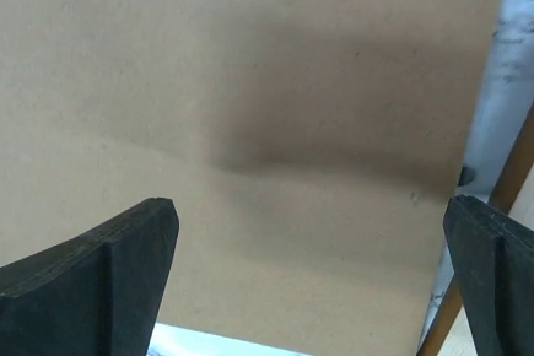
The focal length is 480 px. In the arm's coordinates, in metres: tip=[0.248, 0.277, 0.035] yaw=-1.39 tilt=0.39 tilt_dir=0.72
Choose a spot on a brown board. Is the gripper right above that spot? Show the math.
Brown board: pixel (243, 34)
Going straight down, the gripper lands at: (324, 171)
Error right in the image ≈ -0.024 m
Error up in the image ≈ 0.047 m
Image right, in the arm's axes = (cos(yaw), sin(yaw)) = (cos(-1.39), sin(-1.39)) = (0.180, -0.984)
Image up, in the arm's axes = (-sin(yaw), cos(yaw)) = (0.984, 0.180)
Move = error right * image right + error up * image up = -0.024 * (0.180, -0.984) + 0.047 * (0.984, 0.180) = (0.042, 0.032) m
Goal = tip + move = (0.248, 0.277) + (0.042, 0.032) = (0.290, 0.309) m
Distance to move = sqrt(0.042^2 + 0.032^2) = 0.053 m
Lined up (within 0.02 m)? 0.053 >= 0.02, so no
